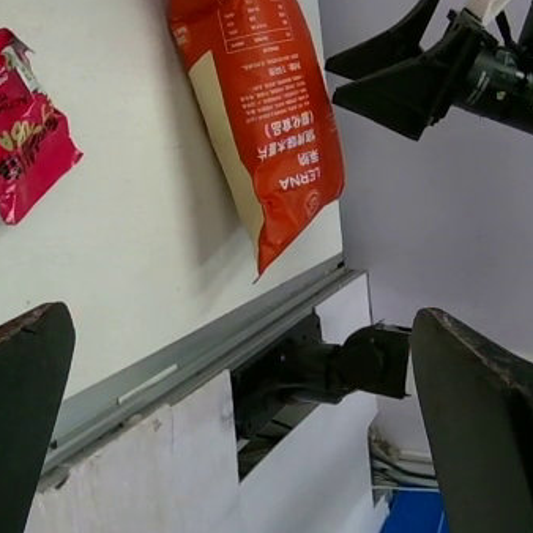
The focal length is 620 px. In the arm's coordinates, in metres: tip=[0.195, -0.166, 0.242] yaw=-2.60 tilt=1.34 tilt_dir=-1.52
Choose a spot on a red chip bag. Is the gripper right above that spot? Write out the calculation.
Red chip bag: at (235, 21)
Spot straight below the gripper: left of the image
Offset right in the image ≈ 0.255 m
Offset up in the image ≈ 0.238 m
Image right, in the arm's axes = (cos(yaw), sin(yaw)) = (cos(-2.60), sin(-2.60)) = (-0.857, -0.516)
Image up, in the arm's axes = (-sin(yaw), cos(yaw)) = (0.516, -0.857)
Move = offset right × image right + offset up × image up = 0.255 × (-0.857, -0.516) + 0.238 × (0.516, -0.857) = (-0.096, -0.336) m
Target = tip + move = (0.195, -0.166) + (-0.096, -0.336) = (0.099, -0.502) m
Distance to move = √((-0.096)² + (-0.336)²) = 0.349 m
Lined up (within 0.02 m)? 0.349 ≥ 0.02, so no
